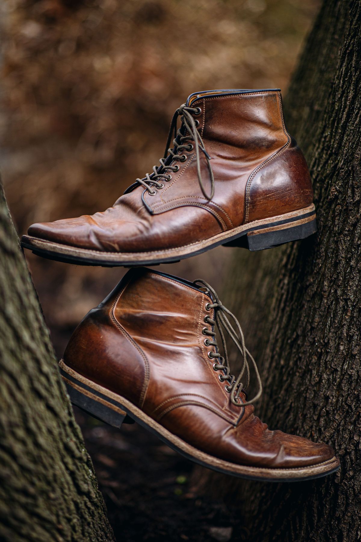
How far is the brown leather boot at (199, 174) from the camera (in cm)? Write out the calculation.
Edge pixels: (22, 236), (312, 194)
True span ≈ 30.4 cm
Apparent span = √((312 − 22)² + (236 − 194)²) = 293 px
Focal length ≈ 1040 px
Distance = focal length × true span ÷ apparent span = 1040 × 30.4 ÷ 293 = 107.9 cm
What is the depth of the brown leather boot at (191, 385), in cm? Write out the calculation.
Edge pixels: (66, 346), (338, 466)
True span ≈ 29.9 cm
Apparent span = √((338 − 66)² + (466 − 346)²) = 297 px
Distance = focal length × true span ÷ apparent span = 1040 × 29.9 ÷ 297 = 104.7 cm
